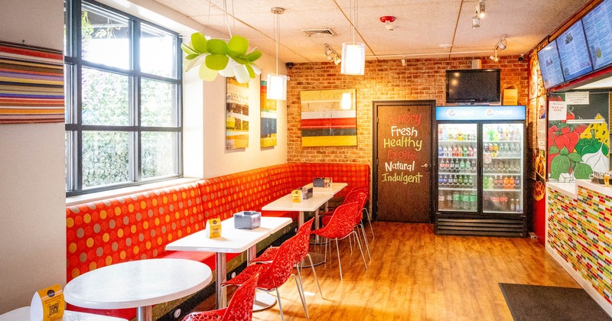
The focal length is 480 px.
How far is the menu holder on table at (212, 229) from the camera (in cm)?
371.5
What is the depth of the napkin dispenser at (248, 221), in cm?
403.1
